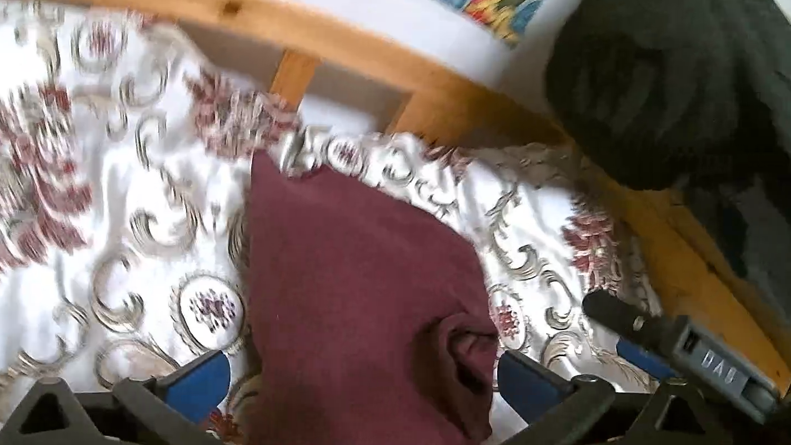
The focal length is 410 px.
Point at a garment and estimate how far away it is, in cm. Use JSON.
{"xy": [375, 333], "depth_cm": 31.6}
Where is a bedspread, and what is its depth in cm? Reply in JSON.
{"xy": [82, 160], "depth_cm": 30.1}
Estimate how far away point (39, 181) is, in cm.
25.9
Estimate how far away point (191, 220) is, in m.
0.355
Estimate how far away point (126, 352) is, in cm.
24.5
